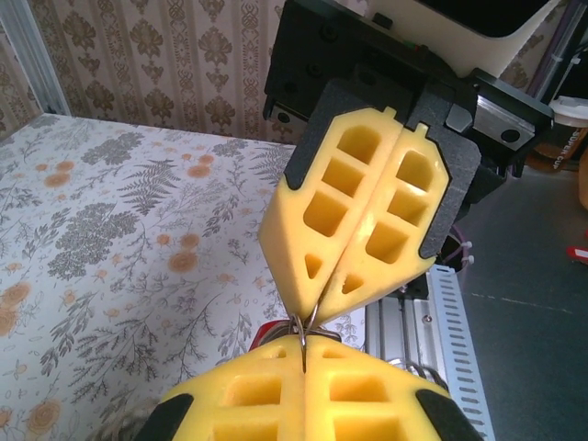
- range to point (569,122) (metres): 0.651
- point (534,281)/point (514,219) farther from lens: point (514,219)
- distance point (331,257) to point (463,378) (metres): 0.393
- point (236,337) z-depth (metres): 0.423
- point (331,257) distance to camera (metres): 0.098
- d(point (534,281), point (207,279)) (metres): 0.468
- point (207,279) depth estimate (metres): 0.481
